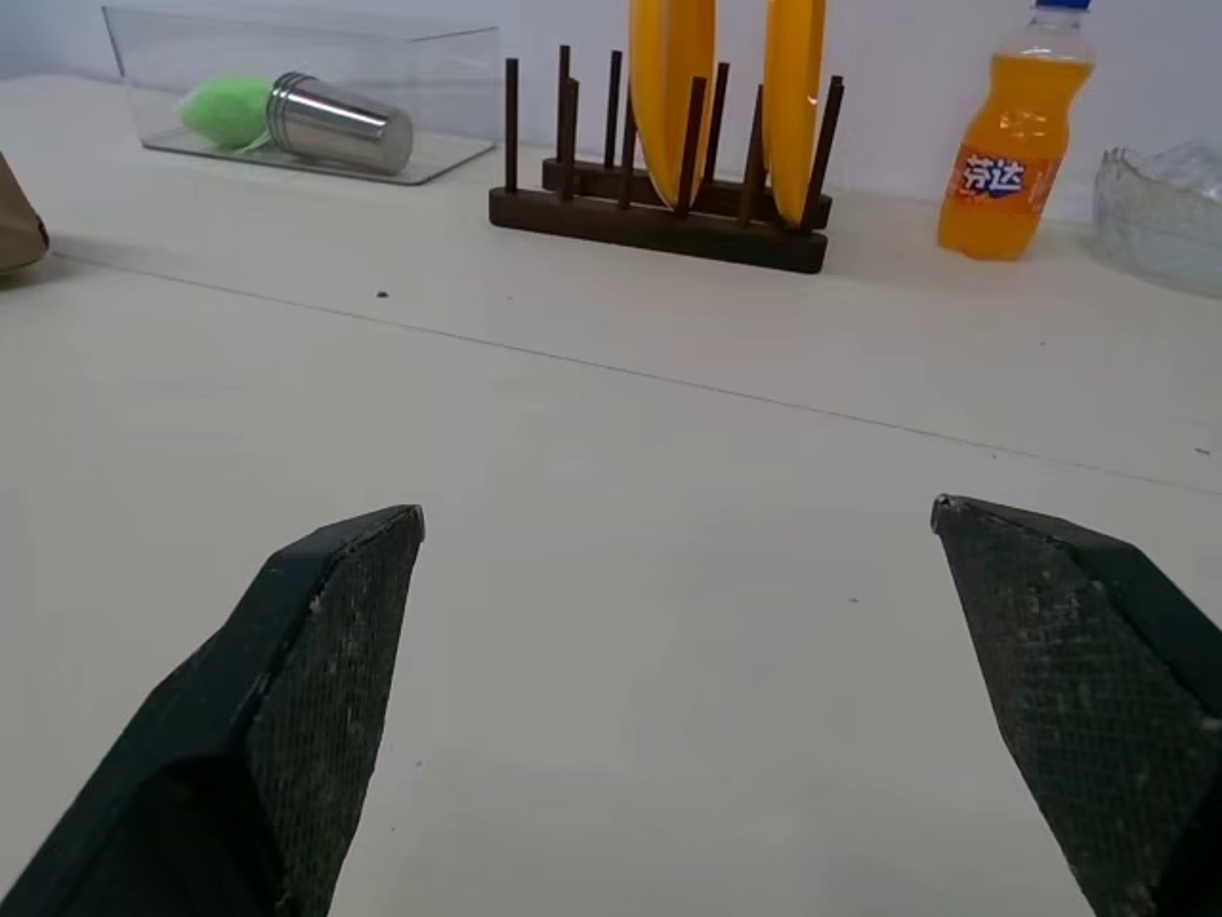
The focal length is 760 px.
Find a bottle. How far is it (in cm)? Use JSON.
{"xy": [1016, 142], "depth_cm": 44.3}
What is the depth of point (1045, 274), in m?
0.47
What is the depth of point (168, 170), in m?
0.52
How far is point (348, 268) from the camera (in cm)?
39.6
